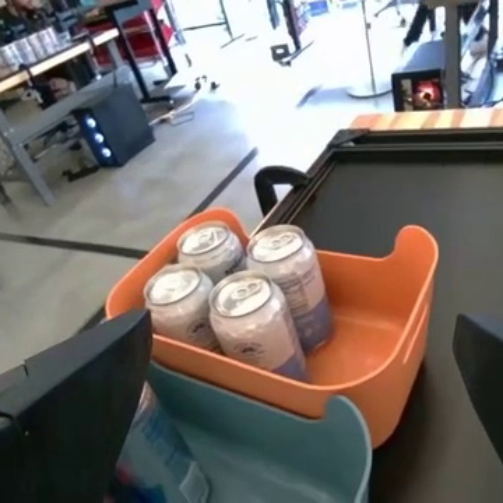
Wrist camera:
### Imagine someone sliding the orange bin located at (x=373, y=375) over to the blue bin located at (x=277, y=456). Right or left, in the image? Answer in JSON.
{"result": "left"}

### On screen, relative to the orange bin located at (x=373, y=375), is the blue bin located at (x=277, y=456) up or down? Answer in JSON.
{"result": "down"}

